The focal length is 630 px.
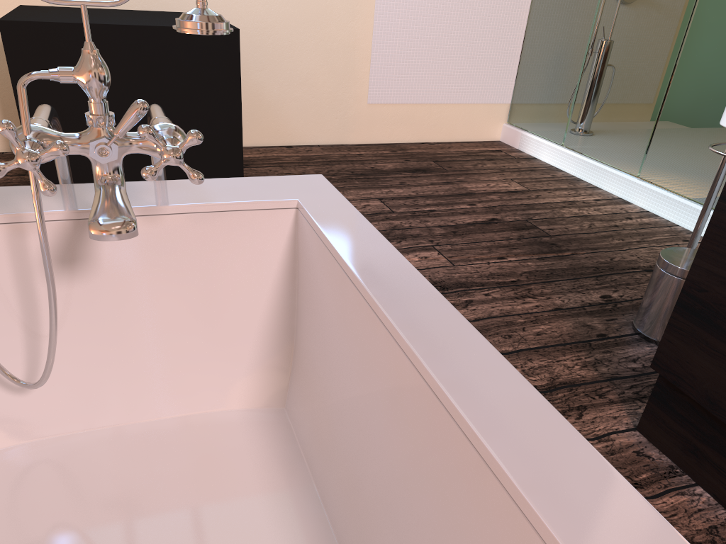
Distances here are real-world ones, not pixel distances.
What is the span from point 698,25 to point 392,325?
301 cm

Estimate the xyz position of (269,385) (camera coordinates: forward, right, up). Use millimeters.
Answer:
(1165, -173, -164)

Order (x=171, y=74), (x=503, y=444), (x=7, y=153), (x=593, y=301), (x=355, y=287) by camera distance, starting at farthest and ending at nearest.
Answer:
(x=7, y=153), (x=171, y=74), (x=593, y=301), (x=355, y=287), (x=503, y=444)

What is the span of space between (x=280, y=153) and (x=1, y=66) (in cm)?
154

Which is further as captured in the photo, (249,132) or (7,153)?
(249,132)

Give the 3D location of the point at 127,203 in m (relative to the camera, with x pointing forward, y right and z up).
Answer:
(0.77, -0.29, 0.12)

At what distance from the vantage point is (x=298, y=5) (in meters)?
3.66

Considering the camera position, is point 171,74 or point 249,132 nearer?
point 171,74

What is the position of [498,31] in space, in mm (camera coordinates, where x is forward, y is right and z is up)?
(4136, 889, 1750)

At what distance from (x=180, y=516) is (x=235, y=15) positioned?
130 inches

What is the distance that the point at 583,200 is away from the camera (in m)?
3.40

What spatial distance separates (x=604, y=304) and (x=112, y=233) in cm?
196

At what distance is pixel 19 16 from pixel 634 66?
2.92 meters

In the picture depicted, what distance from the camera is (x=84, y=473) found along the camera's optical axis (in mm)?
993

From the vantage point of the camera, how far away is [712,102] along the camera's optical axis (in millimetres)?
2910

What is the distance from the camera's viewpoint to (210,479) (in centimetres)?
100

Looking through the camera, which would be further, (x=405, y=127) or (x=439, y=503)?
(x=405, y=127)

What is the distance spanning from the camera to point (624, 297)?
7.73ft

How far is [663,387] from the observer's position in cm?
155

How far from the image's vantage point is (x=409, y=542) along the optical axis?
737 millimetres

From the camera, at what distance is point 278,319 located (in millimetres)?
1149

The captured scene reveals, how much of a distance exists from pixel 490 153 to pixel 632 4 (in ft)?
3.94

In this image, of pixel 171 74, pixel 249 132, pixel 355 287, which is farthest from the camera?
pixel 249 132
